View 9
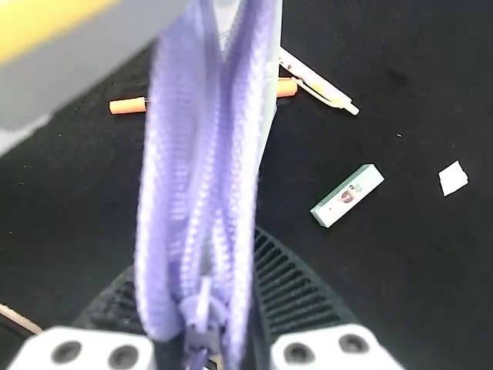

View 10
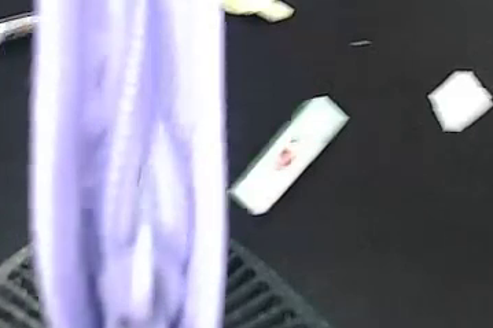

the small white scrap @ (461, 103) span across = 1.2 inches
